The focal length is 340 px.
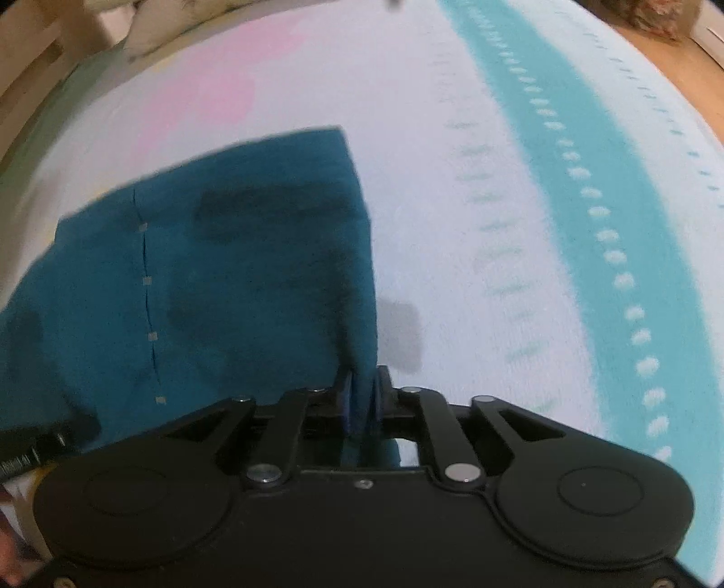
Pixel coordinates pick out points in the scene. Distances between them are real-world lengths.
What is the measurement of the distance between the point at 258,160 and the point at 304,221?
0.055m

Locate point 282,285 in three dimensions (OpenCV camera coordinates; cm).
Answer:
(-4.4, -0.8, 17.1)

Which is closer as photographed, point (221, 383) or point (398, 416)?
point (398, 416)

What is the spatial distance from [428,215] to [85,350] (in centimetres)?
26.1

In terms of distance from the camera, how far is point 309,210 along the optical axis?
17.9 cm

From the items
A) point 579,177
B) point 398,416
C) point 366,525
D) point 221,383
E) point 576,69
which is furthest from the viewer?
point 576,69

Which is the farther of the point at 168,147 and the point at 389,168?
the point at 168,147

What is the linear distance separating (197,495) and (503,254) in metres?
0.188

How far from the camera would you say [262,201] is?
0.184 metres

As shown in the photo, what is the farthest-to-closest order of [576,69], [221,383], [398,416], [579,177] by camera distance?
[576,69], [579,177], [221,383], [398,416]

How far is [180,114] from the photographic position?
0.298m

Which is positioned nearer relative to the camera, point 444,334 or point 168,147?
point 444,334

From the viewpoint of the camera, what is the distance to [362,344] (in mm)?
150

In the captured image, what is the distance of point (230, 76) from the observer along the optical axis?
307 millimetres

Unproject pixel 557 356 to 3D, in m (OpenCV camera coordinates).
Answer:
(0.104, 0.030, 0.163)

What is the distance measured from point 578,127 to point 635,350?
180 mm

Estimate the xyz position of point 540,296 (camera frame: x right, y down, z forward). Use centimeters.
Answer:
(9.9, -0.3, 17.5)

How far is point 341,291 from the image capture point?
16.2cm

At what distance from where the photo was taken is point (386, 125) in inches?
9.19

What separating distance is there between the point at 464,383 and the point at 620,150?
228 mm

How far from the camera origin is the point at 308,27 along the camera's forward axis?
1.062 feet

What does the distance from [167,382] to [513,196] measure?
243 millimetres

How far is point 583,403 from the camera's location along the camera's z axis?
0.151 m
